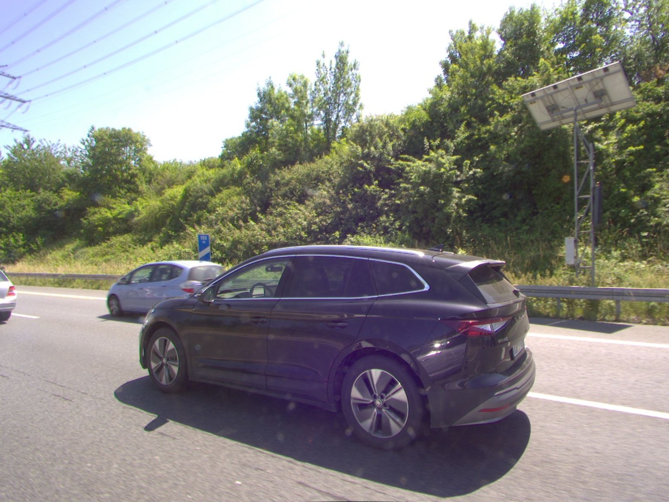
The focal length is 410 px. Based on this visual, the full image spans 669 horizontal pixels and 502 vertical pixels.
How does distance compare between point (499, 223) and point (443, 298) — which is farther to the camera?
point (499, 223)

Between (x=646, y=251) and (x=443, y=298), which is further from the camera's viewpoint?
(x=646, y=251)

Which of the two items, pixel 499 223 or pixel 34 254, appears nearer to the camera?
pixel 499 223

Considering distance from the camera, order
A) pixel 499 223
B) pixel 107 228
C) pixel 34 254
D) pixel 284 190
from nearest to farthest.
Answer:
pixel 499 223 < pixel 284 190 < pixel 107 228 < pixel 34 254

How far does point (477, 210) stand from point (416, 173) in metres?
3.30

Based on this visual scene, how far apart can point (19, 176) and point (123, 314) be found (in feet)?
157

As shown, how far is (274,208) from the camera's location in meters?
22.8

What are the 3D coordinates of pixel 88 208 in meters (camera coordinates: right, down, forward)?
(-24.69, -4.10, 42.46)

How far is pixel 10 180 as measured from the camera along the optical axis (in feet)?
149

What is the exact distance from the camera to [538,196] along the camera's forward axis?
1672 cm

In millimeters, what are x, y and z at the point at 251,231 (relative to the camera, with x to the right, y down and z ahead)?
(-4608, -1047, 23044)

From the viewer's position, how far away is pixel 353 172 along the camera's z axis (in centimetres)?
2111

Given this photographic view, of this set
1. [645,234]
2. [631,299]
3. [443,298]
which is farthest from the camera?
[645,234]

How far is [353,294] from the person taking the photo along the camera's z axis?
3.57m

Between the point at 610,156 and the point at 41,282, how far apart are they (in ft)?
106

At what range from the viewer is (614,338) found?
7.64 meters

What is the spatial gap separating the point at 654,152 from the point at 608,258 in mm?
5154

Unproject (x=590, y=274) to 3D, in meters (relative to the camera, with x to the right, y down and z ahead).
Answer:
(7.38, 0.65, 11.51)

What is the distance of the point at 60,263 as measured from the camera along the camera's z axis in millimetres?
29509

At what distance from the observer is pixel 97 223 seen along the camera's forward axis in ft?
112

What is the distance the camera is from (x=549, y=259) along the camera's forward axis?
14.2m

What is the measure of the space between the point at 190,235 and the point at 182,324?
920 inches

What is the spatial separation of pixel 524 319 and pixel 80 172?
168 feet
